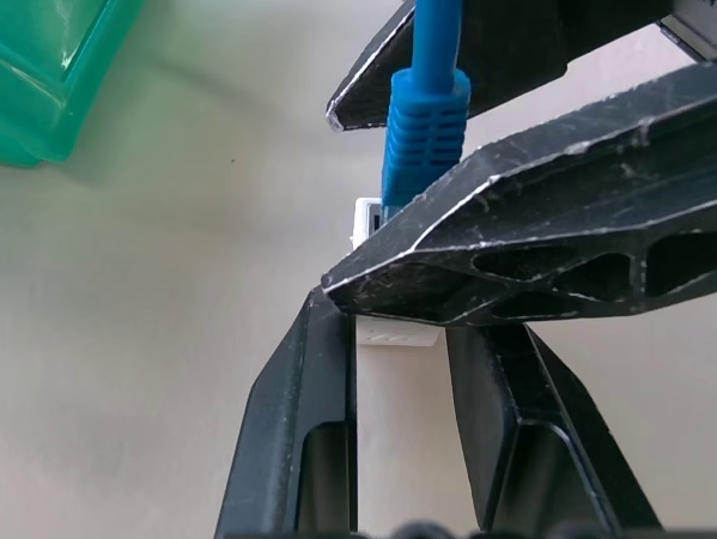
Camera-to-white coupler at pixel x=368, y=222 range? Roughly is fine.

91 mm

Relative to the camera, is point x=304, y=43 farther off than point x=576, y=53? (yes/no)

yes

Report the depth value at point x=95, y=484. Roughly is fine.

101 mm

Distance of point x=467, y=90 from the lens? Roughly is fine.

66 mm

